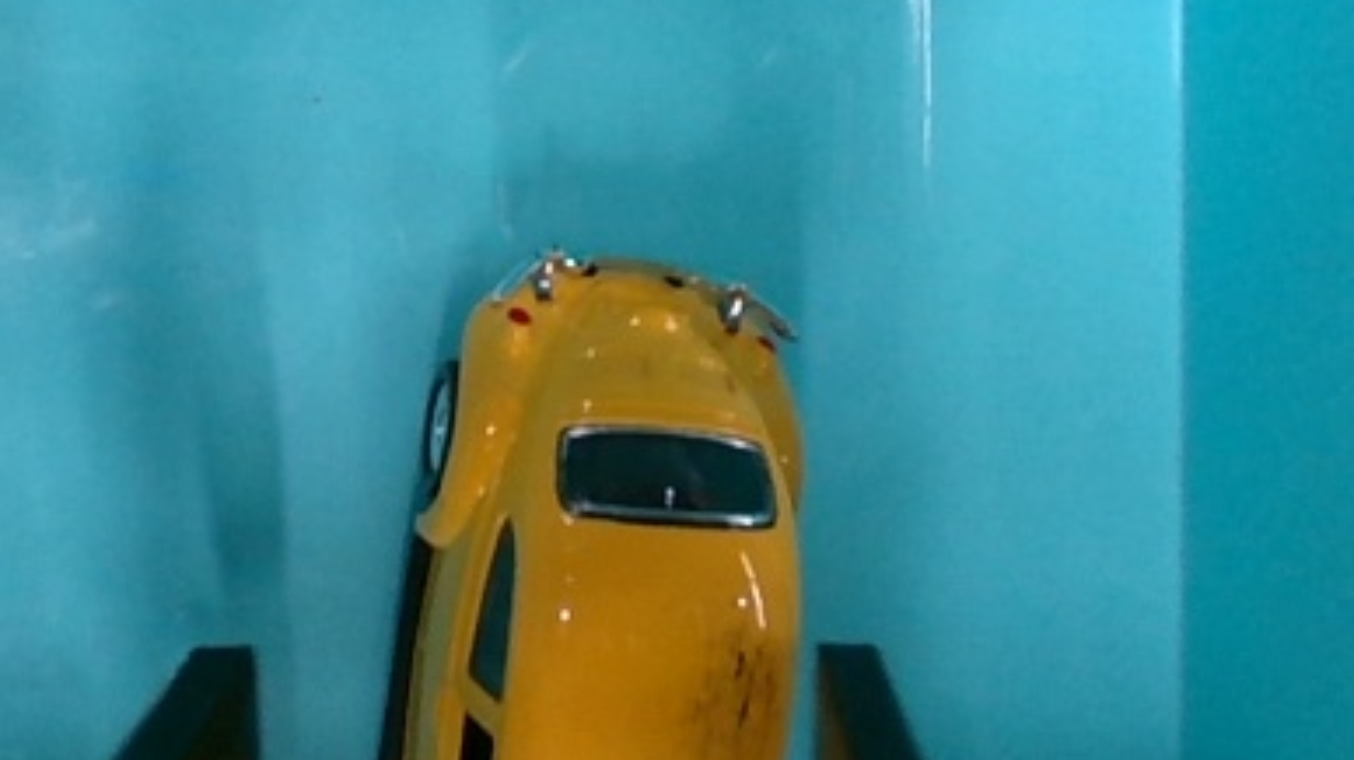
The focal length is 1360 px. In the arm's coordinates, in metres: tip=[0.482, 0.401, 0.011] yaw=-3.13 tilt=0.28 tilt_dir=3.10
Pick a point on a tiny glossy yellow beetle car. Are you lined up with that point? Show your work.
Tiny glossy yellow beetle car: pixel (603, 684)
Spot straight below the gripper: (534, 703)
Offset right in the picture: about 0.002 m
Offset up in the picture: about 0.012 m
Picture right, in the arm's axes = (cos(yaw), sin(yaw)) = (cos(-3.13), sin(-3.13)) = (-1.000, -0.012)
Picture up, in the arm's axes = (-sin(yaw), cos(yaw)) = (0.012, -1.000)
Move = offset right * picture right + offset up * picture up = 0.002 * (-1.000, -0.012) + 0.012 * (0.012, -1.000) = (-0.002, -0.012) m
Goal = tip + move = (0.482, 0.401) + (-0.002, -0.012) = (0.480, 0.389) m
Distance to move = sqrt((-0.002)^2 + (-0.012)^2) = 0.012 m
Lined up (within 0.02 m)? 0.012 < 0.02, so yes
